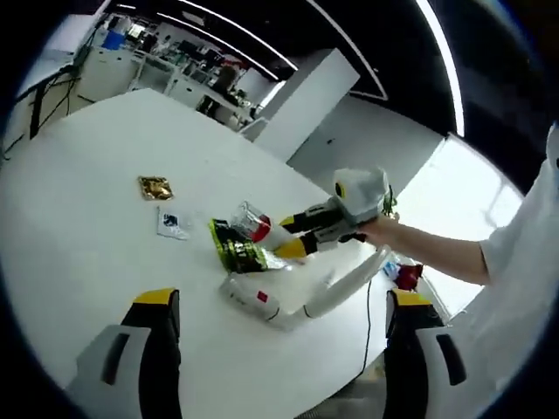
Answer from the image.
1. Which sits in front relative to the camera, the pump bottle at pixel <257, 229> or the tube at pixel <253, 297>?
tube
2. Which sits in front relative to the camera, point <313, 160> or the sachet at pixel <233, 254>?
sachet at pixel <233, 254>
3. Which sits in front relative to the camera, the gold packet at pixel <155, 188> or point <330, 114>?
gold packet at pixel <155, 188>
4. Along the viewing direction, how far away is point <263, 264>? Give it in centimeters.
33
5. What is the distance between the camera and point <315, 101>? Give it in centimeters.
259
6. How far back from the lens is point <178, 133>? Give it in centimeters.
50
